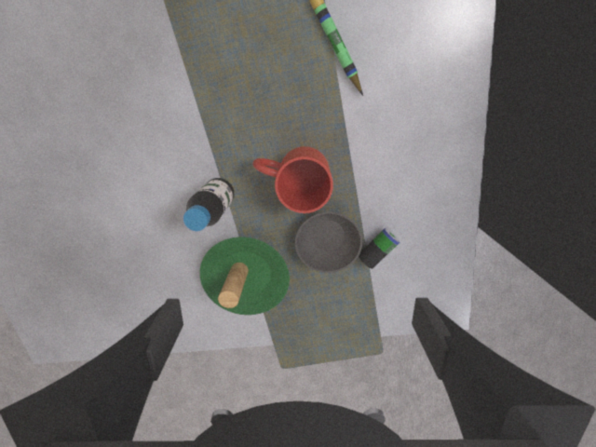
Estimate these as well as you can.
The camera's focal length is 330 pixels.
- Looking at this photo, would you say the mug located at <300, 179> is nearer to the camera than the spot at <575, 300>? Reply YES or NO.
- YES
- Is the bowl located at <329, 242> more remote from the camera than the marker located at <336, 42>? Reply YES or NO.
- YES
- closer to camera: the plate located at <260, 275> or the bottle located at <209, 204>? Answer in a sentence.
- The bottle is closer.
